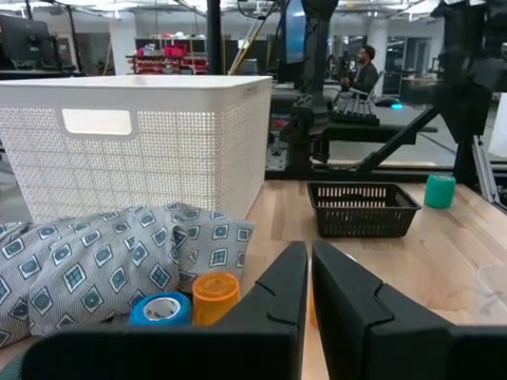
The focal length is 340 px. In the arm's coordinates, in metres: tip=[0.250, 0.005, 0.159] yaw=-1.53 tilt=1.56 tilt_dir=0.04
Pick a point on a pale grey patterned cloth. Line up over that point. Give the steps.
Pale grey patterned cloth: at (75, 270)
Spot straight below the gripper: below the picture
Gap right in the picture: about -0.203 m
Gap up in the picture: about 0.178 m
Picture right, in the arm's axes = (cos(yaw), sin(yaw)) = (cos(-1.53), sin(-1.53)) = (0.041, -0.999)
Picture up, in the arm's axes = (-sin(yaw), cos(yaw)) = (0.999, 0.041)
Move = gap right * picture right + gap up * picture up = -0.203 * (0.041, -0.999) + 0.178 * (0.999, 0.041) = (0.169, 0.210) m
Target = tip + move = (0.250, 0.005) + (0.169, 0.210) = (0.419, 0.215) m
Length of the move = sqrt(0.169^2 + 0.210^2) = 0.270 m
Lined up before moving (within 0.02 m)? 0.270 >= 0.02, so no
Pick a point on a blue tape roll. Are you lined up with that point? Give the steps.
Blue tape roll: at (160, 310)
Spot straight below the gripper: below the picture
Gap right in the picture: about -0.113 m
Gap up in the picture: about 0.145 m
Picture right, in the arm's axes = (cos(yaw), sin(yaw)) = (cos(-1.53), sin(-1.53)) = (0.041, -0.999)
Picture up, in the arm's axes = (-sin(yaw), cos(yaw)) = (0.999, 0.041)
Move = gap right * picture right + gap up * picture up = -0.113 * (0.041, -0.999) + 0.145 * (0.999, 0.041) = (0.140, 0.119) m
Target = tip + move = (0.250, 0.005) + (0.140, 0.119) = (0.390, 0.124) m
Length of the move = sqrt(0.140^2 + 0.119^2) = 0.184 m
Lined up (within 0.02 m)? 0.184 >= 0.02, so no
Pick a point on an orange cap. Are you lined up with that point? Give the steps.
Orange cap: at (216, 295)
Spot straight below the gripper: below the picture
Gap right in the picture: about -0.064 m
Gap up in the picture: about 0.146 m
Picture right, in the arm's axes = (cos(yaw), sin(yaw)) = (cos(-1.53), sin(-1.53)) = (0.041, -0.999)
Picture up, in the arm's axes = (-sin(yaw), cos(yaw)) = (0.999, 0.041)
Move = gap right * picture right + gap up * picture up = -0.064 * (0.041, -0.999) + 0.146 * (0.999, 0.041) = (0.143, 0.070) m
Target = tip + move = (0.250, 0.005) + (0.143, 0.070) = (0.393, 0.075) m
Length of the move = sqrt(0.143^2 + 0.070^2) = 0.159 m
Lined up (within 0.02 m)? 0.159 >= 0.02, so no
